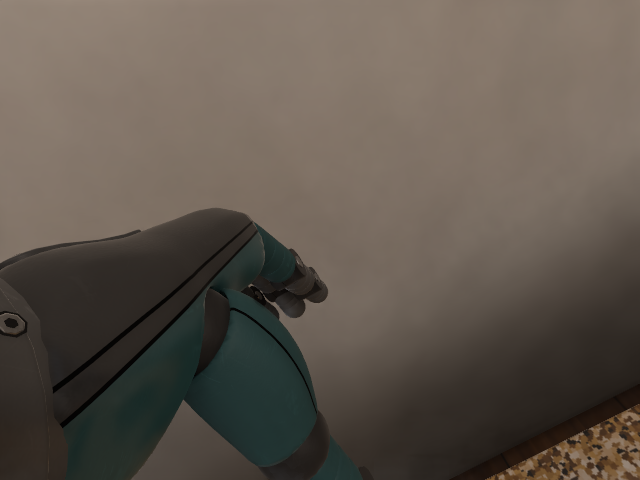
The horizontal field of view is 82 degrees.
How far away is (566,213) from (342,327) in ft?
1.19

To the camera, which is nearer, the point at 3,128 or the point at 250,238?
the point at 250,238

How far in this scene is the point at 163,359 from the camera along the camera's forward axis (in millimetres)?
65

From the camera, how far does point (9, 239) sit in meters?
0.35

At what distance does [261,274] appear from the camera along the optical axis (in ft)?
0.54

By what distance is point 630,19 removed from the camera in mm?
370

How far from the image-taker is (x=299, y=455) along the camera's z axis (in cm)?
9.8

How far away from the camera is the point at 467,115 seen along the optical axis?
0.39 m

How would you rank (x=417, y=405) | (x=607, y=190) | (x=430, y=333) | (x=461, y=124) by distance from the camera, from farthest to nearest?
(x=417, y=405)
(x=430, y=333)
(x=607, y=190)
(x=461, y=124)

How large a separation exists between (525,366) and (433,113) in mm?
662

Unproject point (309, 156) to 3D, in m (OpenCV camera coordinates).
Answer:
(-0.011, -0.085, 0.373)

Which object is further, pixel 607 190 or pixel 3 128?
pixel 607 190

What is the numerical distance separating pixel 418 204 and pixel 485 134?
4.15 inches

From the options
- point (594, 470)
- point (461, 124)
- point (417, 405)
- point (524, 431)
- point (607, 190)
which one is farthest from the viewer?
point (524, 431)

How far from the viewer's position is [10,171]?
31.4 centimetres

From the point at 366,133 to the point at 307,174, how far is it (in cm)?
7.3

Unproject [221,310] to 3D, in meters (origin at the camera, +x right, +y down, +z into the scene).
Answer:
(-0.024, 0.017, 0.088)

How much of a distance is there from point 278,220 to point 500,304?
0.43m

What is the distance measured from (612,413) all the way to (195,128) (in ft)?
4.29

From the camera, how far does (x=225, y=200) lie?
1.246 ft

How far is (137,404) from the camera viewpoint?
6.0 cm

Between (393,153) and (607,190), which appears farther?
(607,190)

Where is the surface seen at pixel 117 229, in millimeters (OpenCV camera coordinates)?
(-204, -11, 370)
